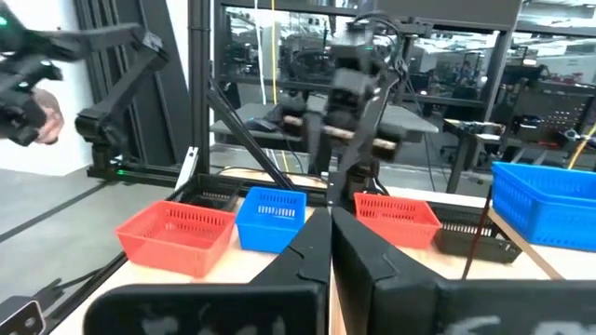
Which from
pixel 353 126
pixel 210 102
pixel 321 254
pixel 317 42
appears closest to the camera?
pixel 321 254

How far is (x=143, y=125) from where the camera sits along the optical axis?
103.21 inches

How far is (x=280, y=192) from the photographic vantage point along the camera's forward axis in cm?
62.4

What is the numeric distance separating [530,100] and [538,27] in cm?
203.5

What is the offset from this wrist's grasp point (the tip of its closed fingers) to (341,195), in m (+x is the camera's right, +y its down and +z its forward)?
(0.080, 0.045, 0.613)

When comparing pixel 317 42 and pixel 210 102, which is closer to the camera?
pixel 210 102

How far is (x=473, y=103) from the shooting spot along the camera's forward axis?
384.9 centimetres

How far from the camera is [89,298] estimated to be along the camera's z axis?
39.6 centimetres

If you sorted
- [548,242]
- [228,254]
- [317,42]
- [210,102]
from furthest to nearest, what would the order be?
[317,42] > [210,102] > [228,254] > [548,242]

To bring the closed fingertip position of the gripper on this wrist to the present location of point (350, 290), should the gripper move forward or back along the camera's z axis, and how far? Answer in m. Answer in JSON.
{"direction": "back", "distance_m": 0.031}

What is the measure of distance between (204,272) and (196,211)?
0.13 metres

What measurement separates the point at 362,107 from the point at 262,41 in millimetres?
3713

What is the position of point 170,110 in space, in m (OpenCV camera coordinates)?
(-1.256, -0.561, 2.853)

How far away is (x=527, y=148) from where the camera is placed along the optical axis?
229.7 cm

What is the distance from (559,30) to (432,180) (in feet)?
7.56

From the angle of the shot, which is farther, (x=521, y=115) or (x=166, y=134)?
(x=166, y=134)

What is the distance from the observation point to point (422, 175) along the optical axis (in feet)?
10.92

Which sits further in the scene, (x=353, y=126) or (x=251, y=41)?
(x=251, y=41)

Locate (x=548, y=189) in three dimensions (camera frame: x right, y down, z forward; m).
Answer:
(0.345, 0.028, 0.421)

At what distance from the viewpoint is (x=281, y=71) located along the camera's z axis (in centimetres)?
380.3

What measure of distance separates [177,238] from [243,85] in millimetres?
3663

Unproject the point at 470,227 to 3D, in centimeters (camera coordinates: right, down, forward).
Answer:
(36.4, 12.7, 65.5)

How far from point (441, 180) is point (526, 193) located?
3.10 metres

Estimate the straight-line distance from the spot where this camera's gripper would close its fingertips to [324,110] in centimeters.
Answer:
36.0

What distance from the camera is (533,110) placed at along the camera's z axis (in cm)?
214.3

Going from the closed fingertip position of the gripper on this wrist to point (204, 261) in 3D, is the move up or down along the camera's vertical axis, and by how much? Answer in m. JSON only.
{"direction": "down", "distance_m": 0.116}

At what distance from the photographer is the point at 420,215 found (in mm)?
626
